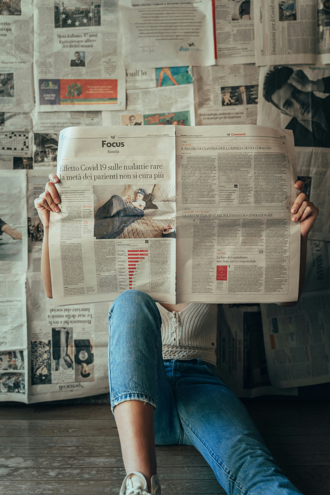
- Determine whether the denim cuff at (132, 398) or the newspaper at (200, 207) is closer to the camera.
- The denim cuff.
- how long is the thing, the newspaper page at (236, 215)
In centimeters, please. Round it.
- 48 cm.
- What is the direct line distance between the newspaper at (200, 207) and the denim cuff at (132, 398), in centimeters? Round it.
- 52 cm.
